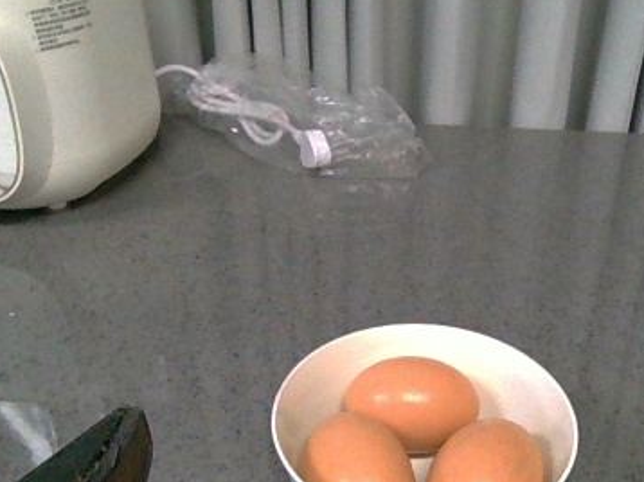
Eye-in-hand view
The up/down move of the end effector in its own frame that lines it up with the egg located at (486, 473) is 12 cm down.
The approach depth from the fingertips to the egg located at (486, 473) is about 11 cm.
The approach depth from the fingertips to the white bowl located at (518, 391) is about 17 cm.
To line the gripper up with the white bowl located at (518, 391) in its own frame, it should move 6 cm to the right and 13 cm down.
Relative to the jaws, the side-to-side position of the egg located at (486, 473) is 3 cm to the right.
